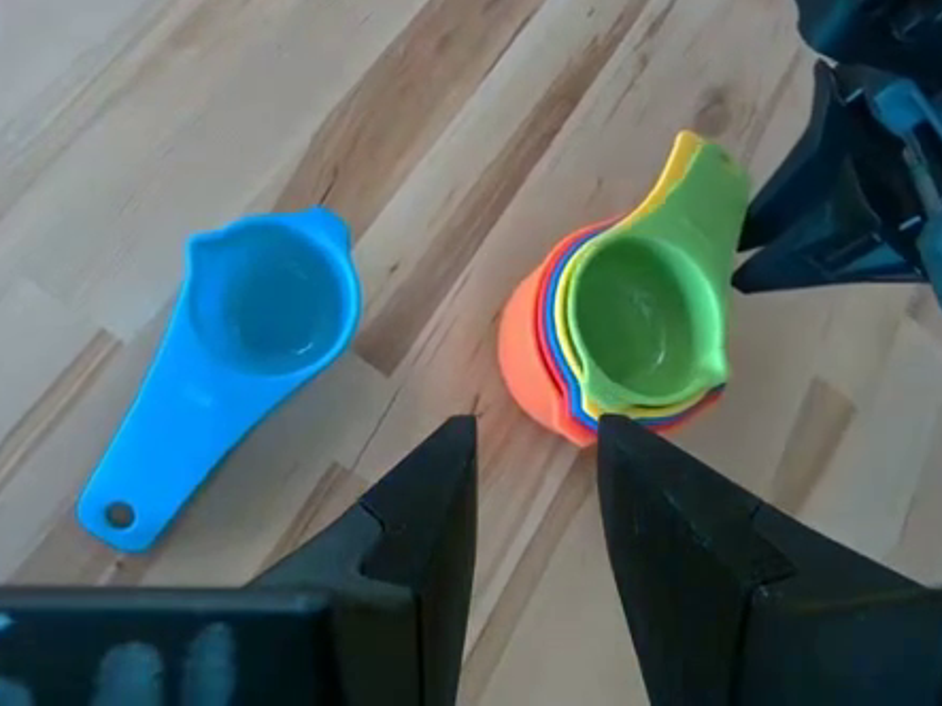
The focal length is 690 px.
If the robot moves its gripper to the left, does the gripper head toward the blue cup at pixel 262,324?

yes

Judging by the photo, are the gripper fingertips left of the green measuring cup at pixel 651,277 or right of it?

left

